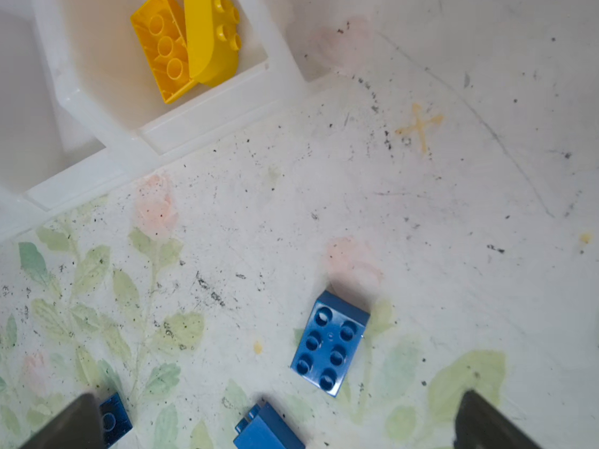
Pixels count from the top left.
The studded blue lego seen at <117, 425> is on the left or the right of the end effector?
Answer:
Left.
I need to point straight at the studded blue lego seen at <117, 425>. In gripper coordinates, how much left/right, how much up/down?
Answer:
Left 13.6 centimeters / down 20.3 centimeters.
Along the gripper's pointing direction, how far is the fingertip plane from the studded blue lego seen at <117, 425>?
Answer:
~12.9 centimeters.
